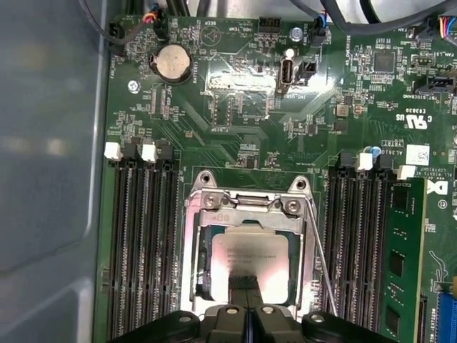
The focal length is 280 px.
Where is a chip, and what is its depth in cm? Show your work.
Position in the image: (384, 60)
Endpoints: (374, 62), (394, 62)
Size in the image = 394 - 374 = 20 px
Real size: about 1.2 cm
Distance = focal length * real size / size in the image = 280 * 1.2 / 20 = 16.8 cm
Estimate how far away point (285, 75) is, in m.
0.154
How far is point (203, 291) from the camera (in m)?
0.162
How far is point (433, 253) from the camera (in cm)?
16.2
